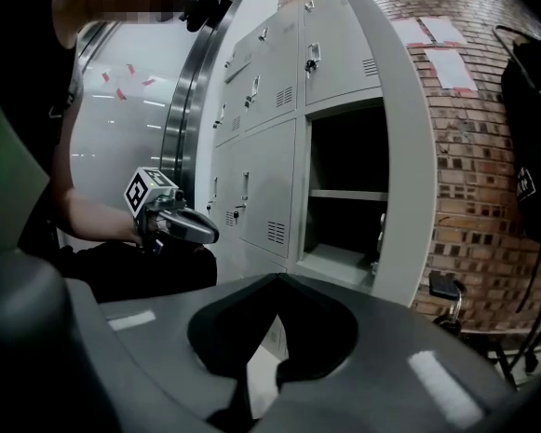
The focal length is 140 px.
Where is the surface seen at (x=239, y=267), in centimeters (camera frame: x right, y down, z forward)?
(-13.7, 22.5, 59.9)

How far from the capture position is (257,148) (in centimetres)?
47.8

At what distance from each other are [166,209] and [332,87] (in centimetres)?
49.9

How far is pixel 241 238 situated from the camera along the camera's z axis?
0.57m

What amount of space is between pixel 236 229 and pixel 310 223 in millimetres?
311

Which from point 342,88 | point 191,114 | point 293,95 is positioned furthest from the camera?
point 191,114

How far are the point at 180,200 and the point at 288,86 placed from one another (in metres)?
0.48

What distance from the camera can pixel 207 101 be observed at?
65.6cm

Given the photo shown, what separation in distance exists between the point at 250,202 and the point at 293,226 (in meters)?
0.20

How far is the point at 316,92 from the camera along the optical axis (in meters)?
0.31

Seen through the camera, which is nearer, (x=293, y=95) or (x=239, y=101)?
(x=293, y=95)

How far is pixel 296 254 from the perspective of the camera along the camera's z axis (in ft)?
1.31

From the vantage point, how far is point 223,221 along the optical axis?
2.188 ft

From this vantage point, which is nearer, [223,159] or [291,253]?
[291,253]

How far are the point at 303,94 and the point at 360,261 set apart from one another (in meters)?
0.56

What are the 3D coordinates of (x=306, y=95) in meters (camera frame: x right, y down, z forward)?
(0.102, -0.360, 0.328)

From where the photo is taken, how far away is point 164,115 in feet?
2.19

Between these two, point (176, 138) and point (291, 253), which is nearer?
point (291, 253)

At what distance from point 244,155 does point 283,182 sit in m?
0.24

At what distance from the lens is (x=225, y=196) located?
25.38 inches

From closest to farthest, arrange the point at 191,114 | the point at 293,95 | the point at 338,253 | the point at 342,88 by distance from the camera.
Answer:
the point at 342,88 < the point at 293,95 < the point at 338,253 < the point at 191,114

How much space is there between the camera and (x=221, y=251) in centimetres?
71.7

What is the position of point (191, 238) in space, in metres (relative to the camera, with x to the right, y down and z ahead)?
(-0.138, 0.039, 0.229)
